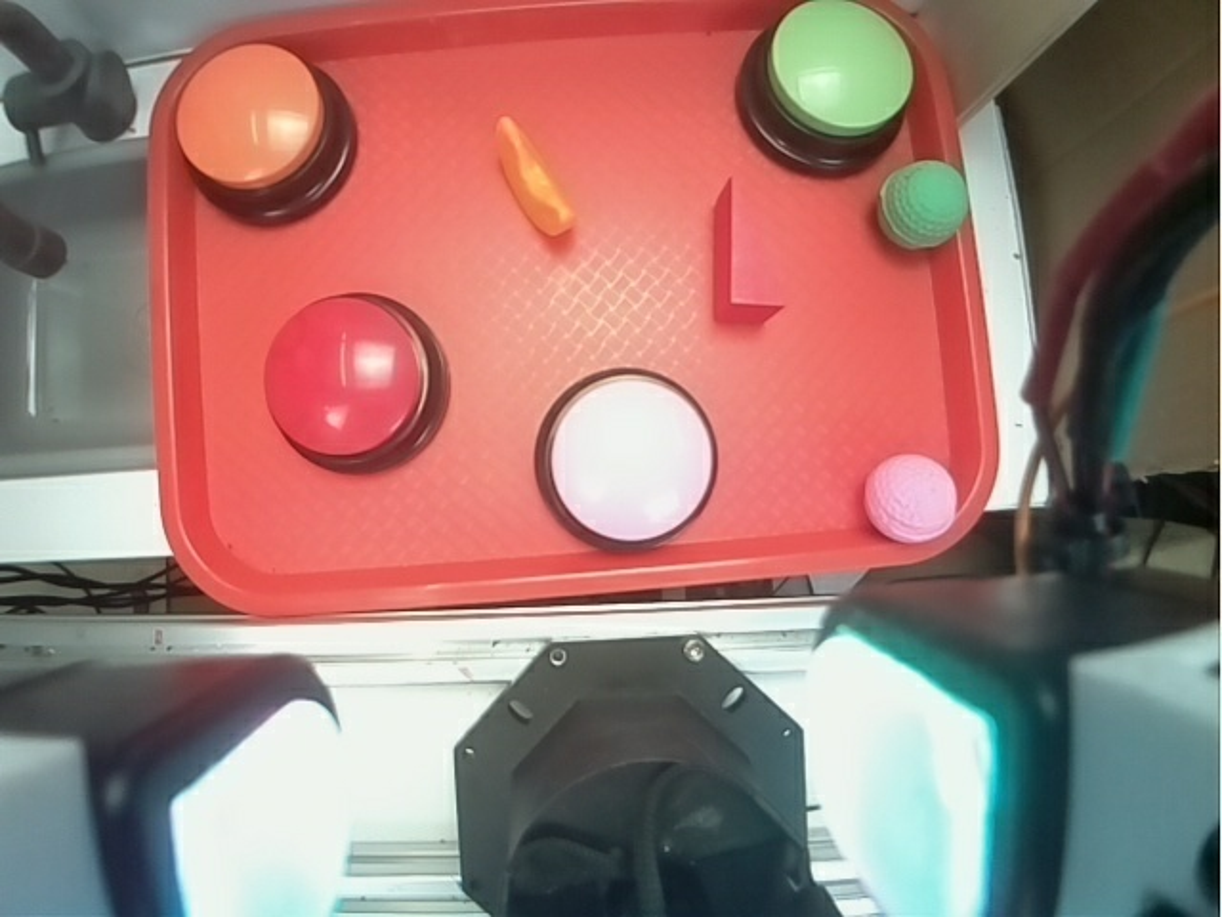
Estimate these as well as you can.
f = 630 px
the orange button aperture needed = 69 mm
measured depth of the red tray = 307 mm
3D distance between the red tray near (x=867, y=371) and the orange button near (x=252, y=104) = 319 mm
